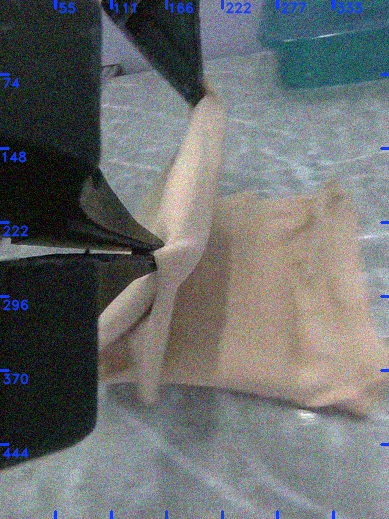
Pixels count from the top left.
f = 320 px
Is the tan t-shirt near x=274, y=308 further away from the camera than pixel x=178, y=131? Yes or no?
No
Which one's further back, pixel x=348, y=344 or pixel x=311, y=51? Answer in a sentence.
Pixel x=311, y=51 is farther.
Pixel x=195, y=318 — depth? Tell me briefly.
Roughly 30.2 cm.
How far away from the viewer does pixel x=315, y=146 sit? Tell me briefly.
About 42.2 cm from the camera.
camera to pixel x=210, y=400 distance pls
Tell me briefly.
27.1 cm.
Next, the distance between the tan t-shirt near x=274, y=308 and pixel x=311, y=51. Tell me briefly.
Roughly 40.2 cm in a straight line.
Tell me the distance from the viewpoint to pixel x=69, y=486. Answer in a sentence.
I'd estimate 25.8 cm.
